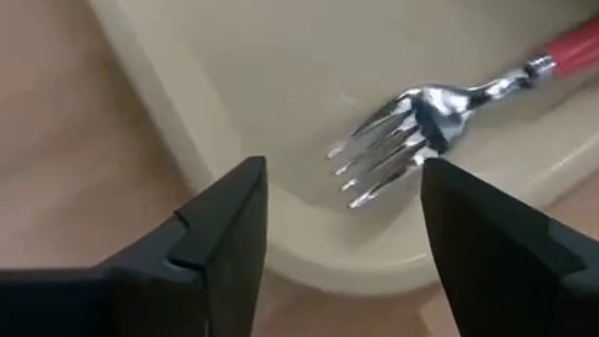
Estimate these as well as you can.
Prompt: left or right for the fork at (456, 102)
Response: right

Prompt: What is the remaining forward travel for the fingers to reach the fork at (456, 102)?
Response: 2.8 inches

